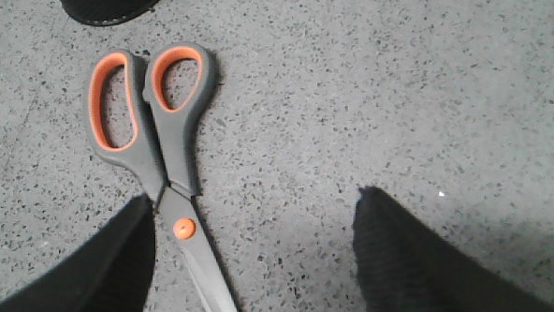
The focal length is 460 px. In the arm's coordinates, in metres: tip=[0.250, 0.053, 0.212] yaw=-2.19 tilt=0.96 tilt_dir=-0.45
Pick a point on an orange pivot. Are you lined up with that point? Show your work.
Orange pivot: at (184, 228)
Spot straight below the gripper: (315, 297)
Error right in the image ≈ -0.057 m
Error up in the image ≈ 0.032 m
Image right, in the arm's axes = (cos(yaw), sin(yaw)) = (cos(-2.19), sin(-2.19)) = (-0.580, -0.814)
Image up, in the arm's axes = (-sin(yaw), cos(yaw)) = (0.814, -0.580)
Move = error right × image right + error up × image up = -0.057 × (-0.580, -0.814) + 0.032 × (0.814, -0.580) = (0.059, 0.028) m
Goal = tip + move = (0.250, 0.053) + (0.059, 0.028) = (0.309, 0.081) m
Distance to move = √(0.059² + 0.028²) = 0.065 m
Lined up (within 0.02 m)? 0.065 ≥ 0.02, so no
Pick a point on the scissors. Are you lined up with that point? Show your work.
Scissors: at (164, 166)
Spot straight below the gripper: (315, 297)
Error right in the image ≈ -0.071 m
Error up in the image ≈ 0.066 m
Image right, in the arm's axes = (cos(yaw), sin(yaw)) = (cos(-2.19), sin(-2.19)) = (-0.580, -0.814)
Image up, in the arm's axes = (-sin(yaw), cos(yaw)) = (0.814, -0.580)
Move = error right × image right + error up × image up = -0.071 × (-0.580, -0.814) + 0.066 × (0.814, -0.580) = (0.095, 0.020) m
Goal = tip + move = (0.250, 0.053) + (0.095, 0.020) = (0.345, 0.073) m
Distance to move = √(0.095² + 0.020²) = 0.097 m
Lined up (within 0.02 m)? 0.097 ≥ 0.02, so no
